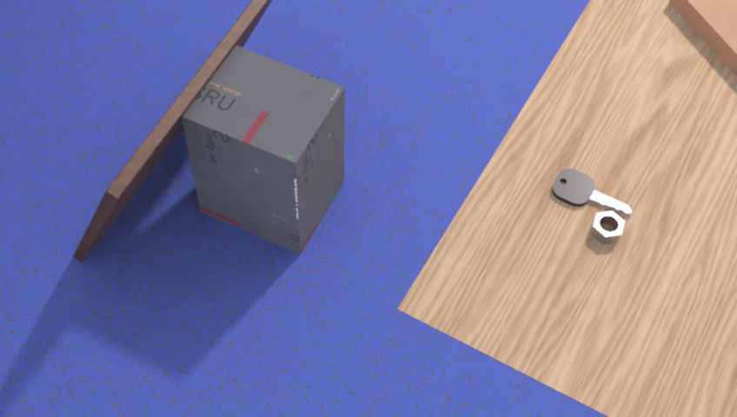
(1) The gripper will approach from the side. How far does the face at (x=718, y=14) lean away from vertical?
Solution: 90 degrees
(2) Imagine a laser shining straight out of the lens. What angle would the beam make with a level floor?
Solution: 56 degrees
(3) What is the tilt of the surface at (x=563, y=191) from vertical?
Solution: 90 degrees
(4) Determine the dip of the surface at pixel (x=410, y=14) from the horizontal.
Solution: 0 degrees
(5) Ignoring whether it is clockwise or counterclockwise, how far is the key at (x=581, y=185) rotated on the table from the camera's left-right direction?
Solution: 29 degrees
